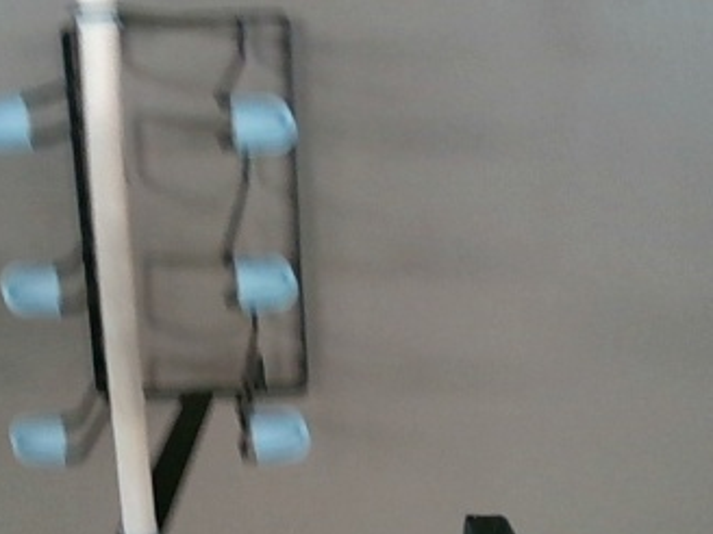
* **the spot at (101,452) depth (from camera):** 53.6 cm
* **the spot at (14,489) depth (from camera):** 54.0 cm
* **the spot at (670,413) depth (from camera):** 53.6 cm
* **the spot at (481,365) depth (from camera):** 52.5 cm
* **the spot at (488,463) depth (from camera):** 54.2 cm
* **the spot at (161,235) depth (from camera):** 49.9 cm
